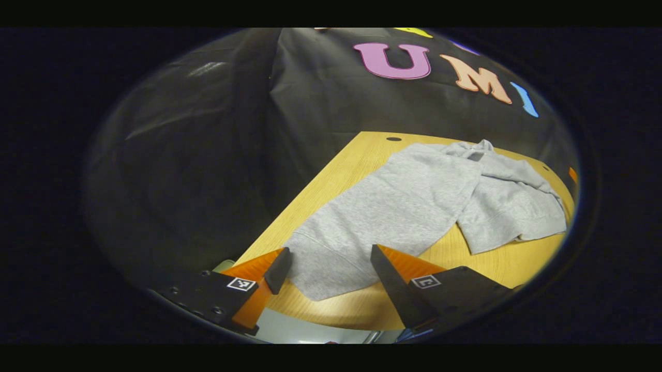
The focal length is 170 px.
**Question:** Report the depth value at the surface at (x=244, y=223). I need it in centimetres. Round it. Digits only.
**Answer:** 60

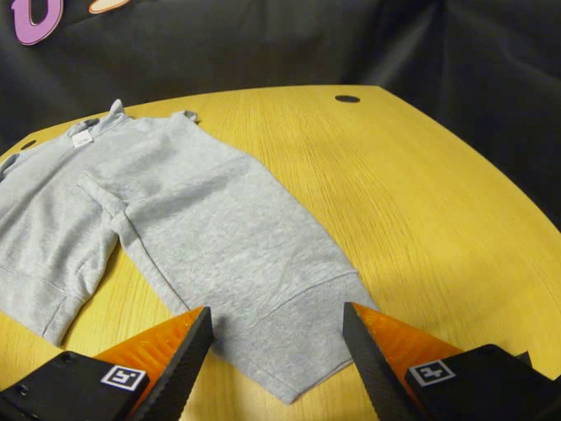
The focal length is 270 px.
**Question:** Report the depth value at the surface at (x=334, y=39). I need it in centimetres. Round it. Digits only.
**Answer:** 55

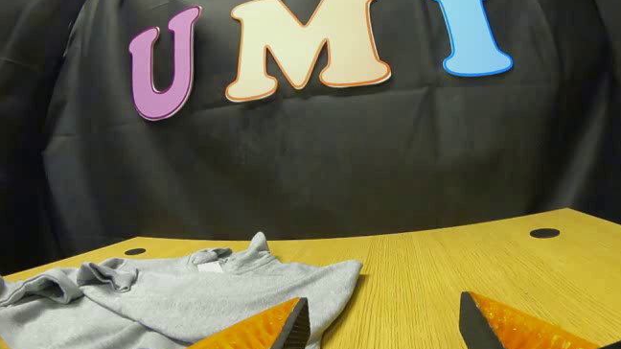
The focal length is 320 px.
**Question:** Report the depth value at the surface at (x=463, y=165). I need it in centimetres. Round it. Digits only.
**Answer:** 59

